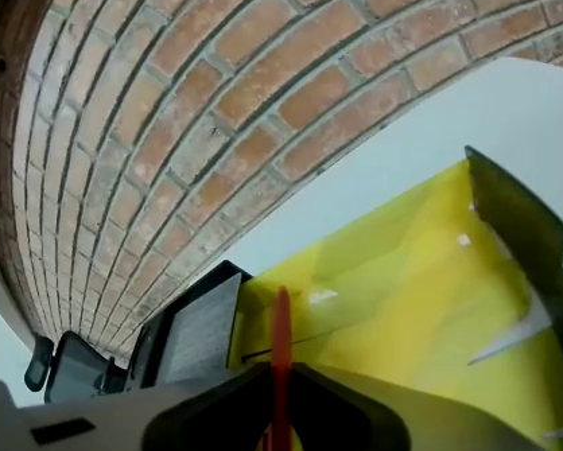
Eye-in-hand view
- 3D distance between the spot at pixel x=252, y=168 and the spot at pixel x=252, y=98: 0.101 metres
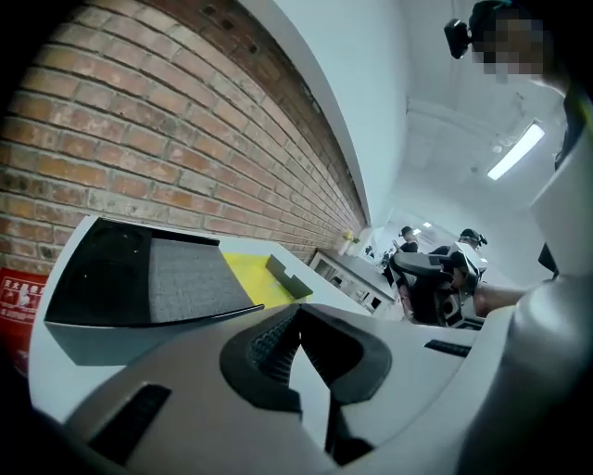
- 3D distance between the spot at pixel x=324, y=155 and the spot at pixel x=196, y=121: 0.647 metres
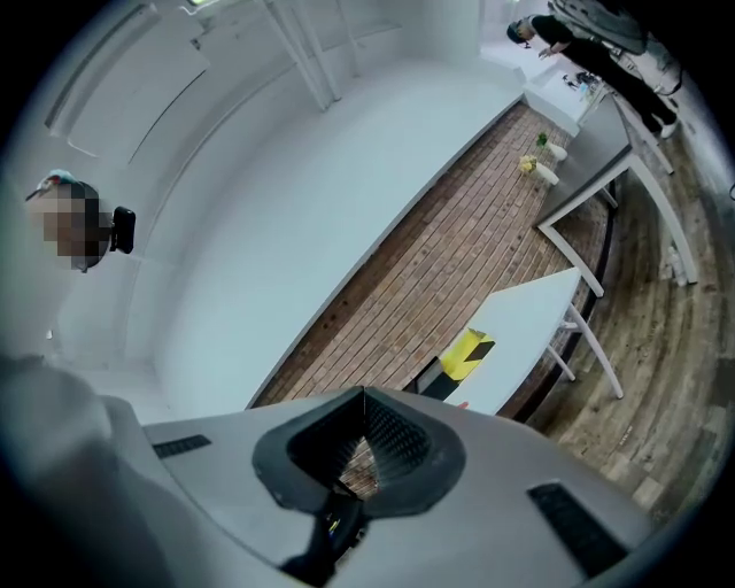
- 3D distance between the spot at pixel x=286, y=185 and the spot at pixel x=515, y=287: 1.534 metres
